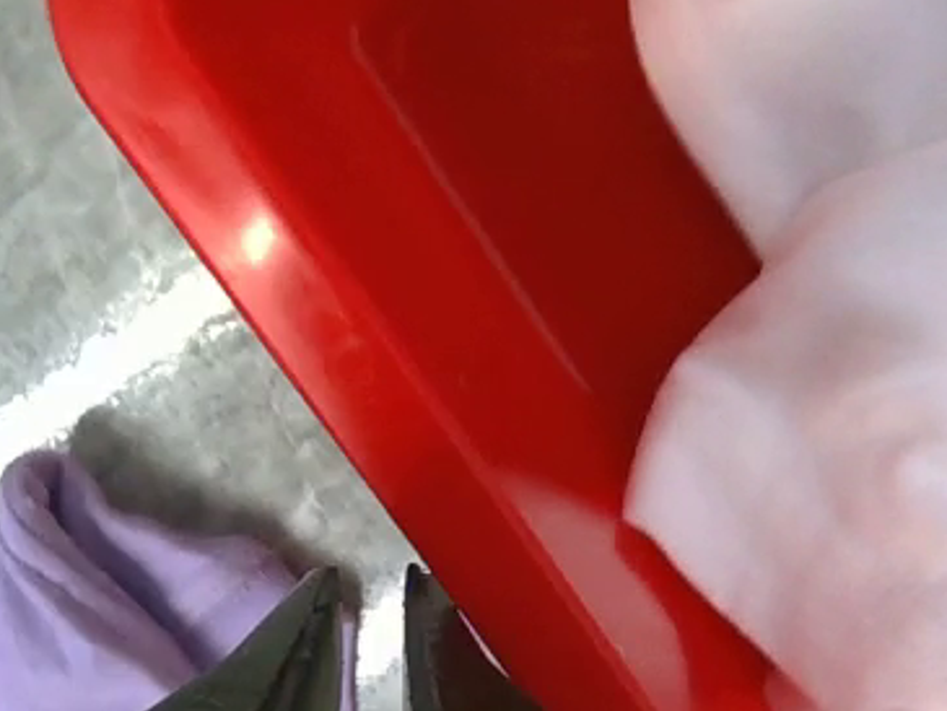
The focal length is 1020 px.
The pale shirt at x=904, y=452 would vanish from the frame earliest under a pan in which direction, left or right? Format: JSON
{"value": "left"}
Should the camera pan right to bring the pale shirt at x=904, y=452 to the centre of the shot? Format: JSON
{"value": "yes"}
